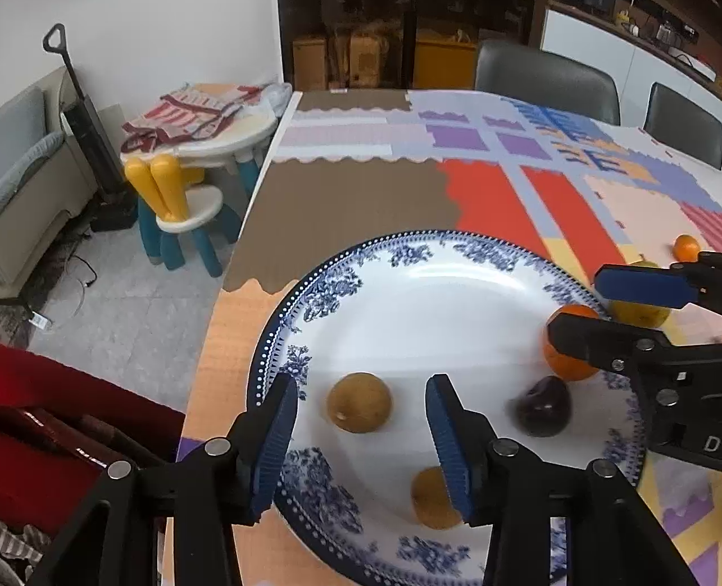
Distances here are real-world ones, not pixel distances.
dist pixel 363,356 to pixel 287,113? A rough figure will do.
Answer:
38 cm
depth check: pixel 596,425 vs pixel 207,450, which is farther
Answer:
pixel 596,425
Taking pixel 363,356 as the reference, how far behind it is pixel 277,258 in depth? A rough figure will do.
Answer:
5 cm
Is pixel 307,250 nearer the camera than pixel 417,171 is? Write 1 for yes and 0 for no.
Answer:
1
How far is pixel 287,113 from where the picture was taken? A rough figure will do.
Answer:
42 cm
